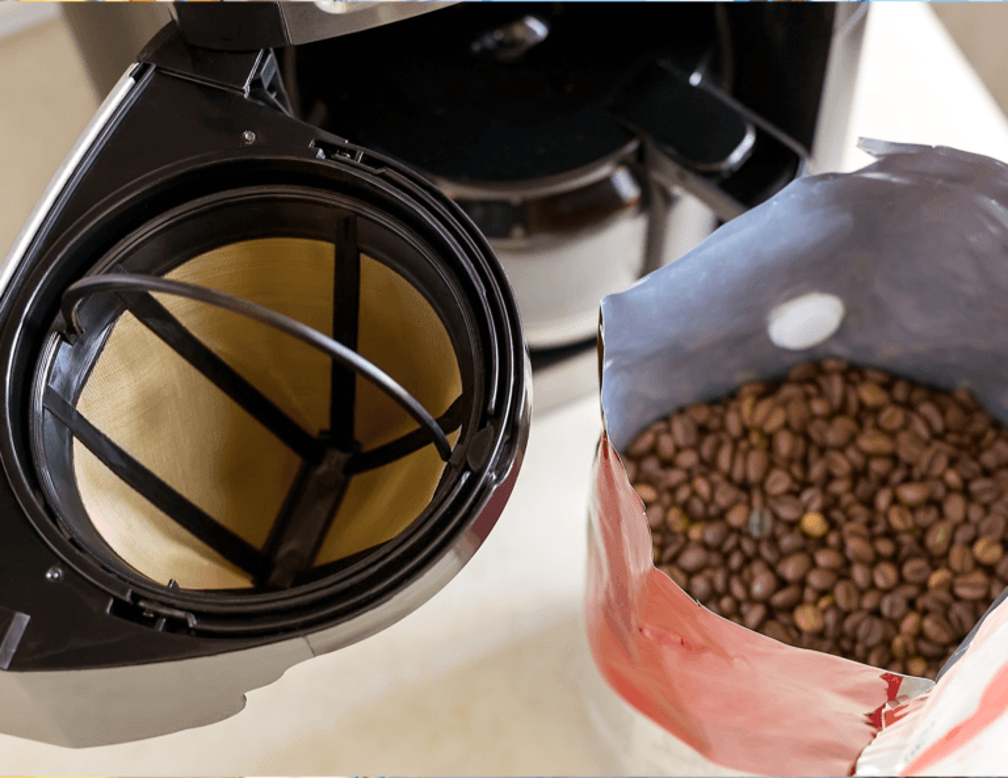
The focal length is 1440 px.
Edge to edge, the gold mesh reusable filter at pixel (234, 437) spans 0.106 m.
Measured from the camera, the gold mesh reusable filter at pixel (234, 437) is 0.415 m away.
